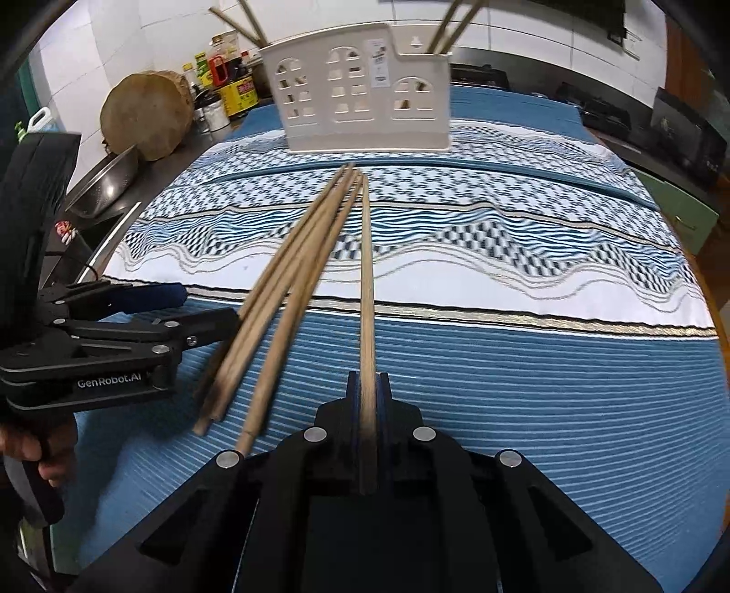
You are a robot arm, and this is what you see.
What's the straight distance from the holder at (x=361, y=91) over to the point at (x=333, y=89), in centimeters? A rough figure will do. 3 cm
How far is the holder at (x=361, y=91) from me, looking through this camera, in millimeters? 211 mm
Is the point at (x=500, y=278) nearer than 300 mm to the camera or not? Yes
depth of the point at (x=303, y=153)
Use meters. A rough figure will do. 0.29 m
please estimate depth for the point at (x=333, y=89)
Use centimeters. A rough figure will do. 21 cm
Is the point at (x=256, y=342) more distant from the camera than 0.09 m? Yes
